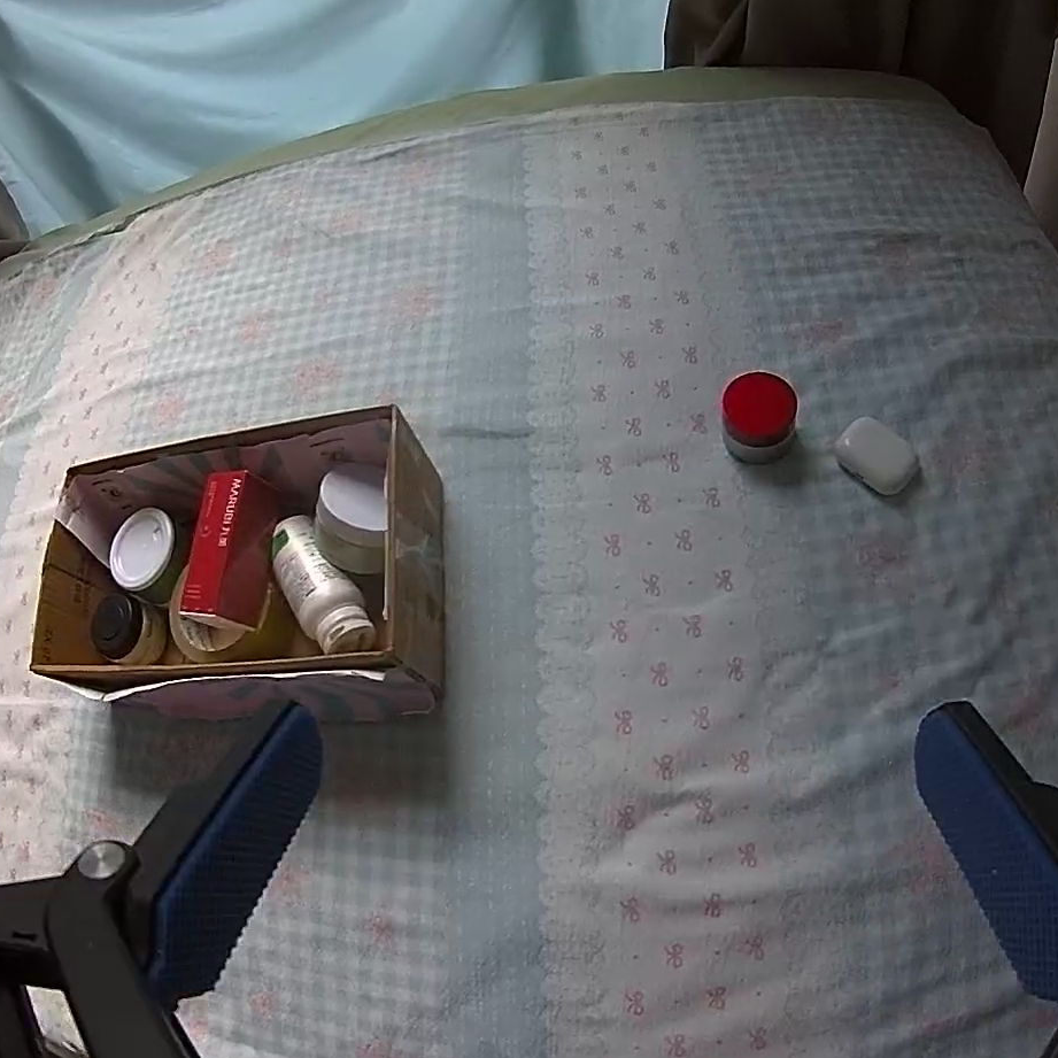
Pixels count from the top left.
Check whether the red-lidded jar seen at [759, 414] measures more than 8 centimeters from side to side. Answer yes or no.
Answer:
no
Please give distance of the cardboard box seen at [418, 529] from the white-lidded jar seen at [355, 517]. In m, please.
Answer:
about 0.043 meters
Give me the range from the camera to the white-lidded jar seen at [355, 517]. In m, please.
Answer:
about 0.439 meters
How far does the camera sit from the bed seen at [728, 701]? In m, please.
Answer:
about 0.432 meters
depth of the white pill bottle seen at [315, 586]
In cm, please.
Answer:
about 43.9 centimeters
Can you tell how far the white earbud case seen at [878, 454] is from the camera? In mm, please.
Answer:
about 472 millimeters
